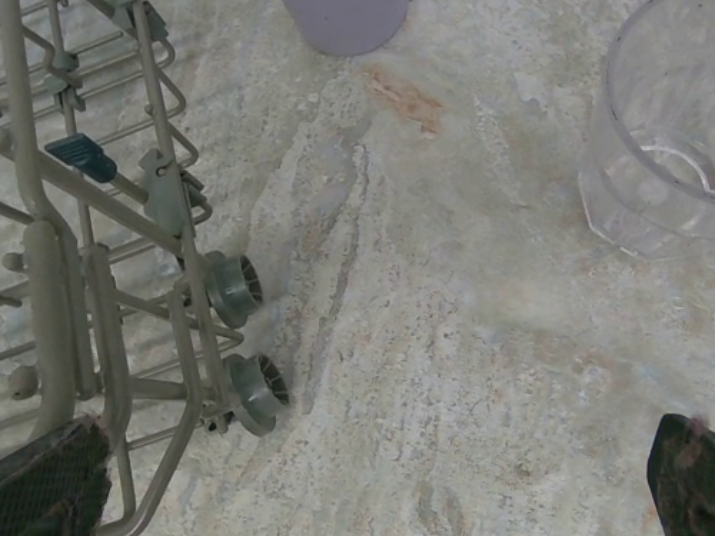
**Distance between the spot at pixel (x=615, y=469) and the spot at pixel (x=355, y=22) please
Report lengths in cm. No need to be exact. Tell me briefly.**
Roughly 23 cm.

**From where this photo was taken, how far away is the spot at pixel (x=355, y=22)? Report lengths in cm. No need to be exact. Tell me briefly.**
Close to 27 cm.

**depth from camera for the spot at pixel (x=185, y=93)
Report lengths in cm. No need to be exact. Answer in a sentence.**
It's roughly 31 cm from the lens.

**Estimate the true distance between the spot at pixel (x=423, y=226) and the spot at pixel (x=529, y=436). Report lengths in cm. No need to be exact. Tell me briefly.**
Around 10 cm.

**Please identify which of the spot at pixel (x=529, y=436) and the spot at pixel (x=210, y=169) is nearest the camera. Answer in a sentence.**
The spot at pixel (x=529, y=436) sits closer.

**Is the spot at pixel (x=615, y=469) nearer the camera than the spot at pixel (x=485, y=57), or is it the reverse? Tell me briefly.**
Going with the spot at pixel (x=615, y=469).

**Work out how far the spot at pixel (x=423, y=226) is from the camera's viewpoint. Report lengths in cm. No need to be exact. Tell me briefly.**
Looks like 26 cm.

